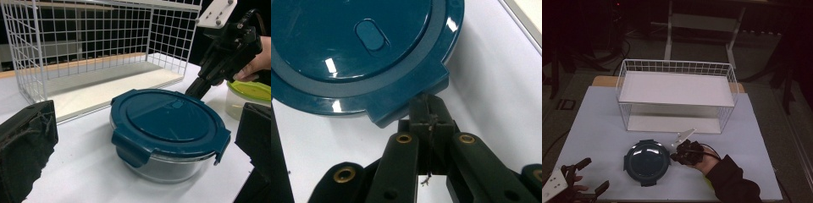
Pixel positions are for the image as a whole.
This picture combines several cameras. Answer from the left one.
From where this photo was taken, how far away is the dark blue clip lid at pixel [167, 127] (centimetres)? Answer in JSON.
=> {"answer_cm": 21.7}
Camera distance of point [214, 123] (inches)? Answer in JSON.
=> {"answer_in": 9.5}
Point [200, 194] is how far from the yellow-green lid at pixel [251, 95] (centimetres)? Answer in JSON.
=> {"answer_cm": 24.2}
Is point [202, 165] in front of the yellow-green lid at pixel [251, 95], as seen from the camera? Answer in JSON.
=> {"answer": true}
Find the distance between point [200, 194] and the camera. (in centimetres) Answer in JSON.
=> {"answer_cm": 22.3}
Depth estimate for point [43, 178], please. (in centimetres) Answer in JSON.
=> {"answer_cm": 21.6}
